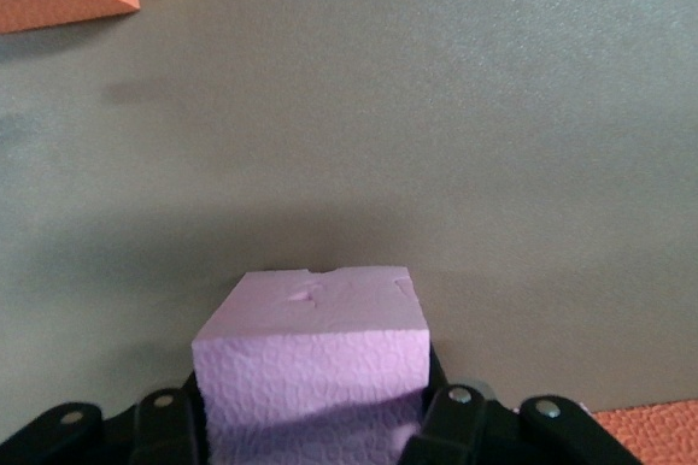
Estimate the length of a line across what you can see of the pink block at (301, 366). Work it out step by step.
Real size ~ 5.8 cm
Endpoints: (194, 366), (428, 366)
Size in pixels = 428 - 194 = 234 px
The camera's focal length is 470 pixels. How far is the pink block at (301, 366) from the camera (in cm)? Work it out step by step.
Distance = focal length * real size / size in pixels = 470 * 5.8 / 234 = 11.6 cm
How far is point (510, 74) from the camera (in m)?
0.164
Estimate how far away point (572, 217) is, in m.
0.168
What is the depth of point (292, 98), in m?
0.171
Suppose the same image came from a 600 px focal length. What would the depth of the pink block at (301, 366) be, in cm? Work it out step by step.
Distance = focal length * real size / size in pixels = 600 * 5.8 / 234 = 14.9 cm
